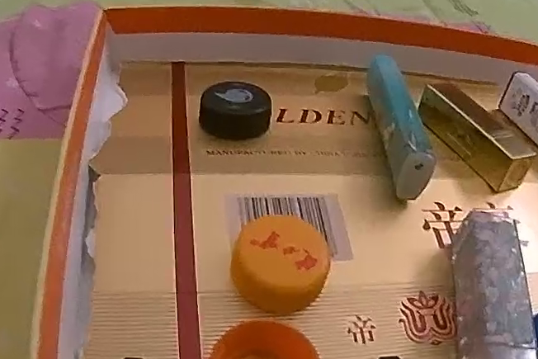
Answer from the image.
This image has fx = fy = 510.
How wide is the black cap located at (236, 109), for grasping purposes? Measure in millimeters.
29 millimetres
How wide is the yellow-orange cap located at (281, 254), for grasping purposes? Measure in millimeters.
29 millimetres
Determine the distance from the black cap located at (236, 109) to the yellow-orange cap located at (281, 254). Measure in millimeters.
74 millimetres
